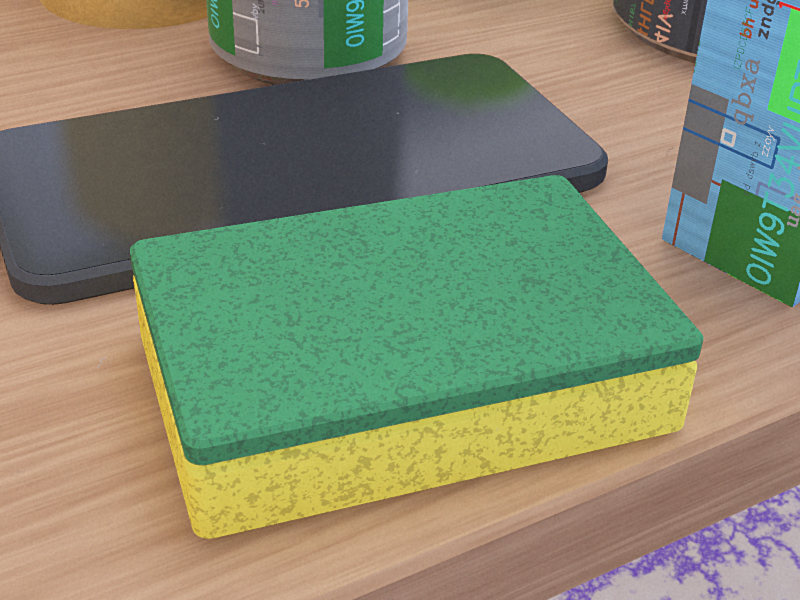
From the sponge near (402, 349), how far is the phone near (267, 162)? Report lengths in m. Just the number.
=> 0.105
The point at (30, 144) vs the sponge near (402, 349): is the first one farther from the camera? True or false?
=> true
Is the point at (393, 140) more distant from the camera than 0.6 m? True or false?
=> false
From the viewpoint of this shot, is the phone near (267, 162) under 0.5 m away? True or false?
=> true
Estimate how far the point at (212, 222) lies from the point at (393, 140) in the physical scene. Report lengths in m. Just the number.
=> 0.061
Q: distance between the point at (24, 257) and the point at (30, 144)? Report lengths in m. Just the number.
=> 0.054
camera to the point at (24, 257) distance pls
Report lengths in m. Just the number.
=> 0.271
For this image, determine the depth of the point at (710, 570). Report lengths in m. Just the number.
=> 1.108
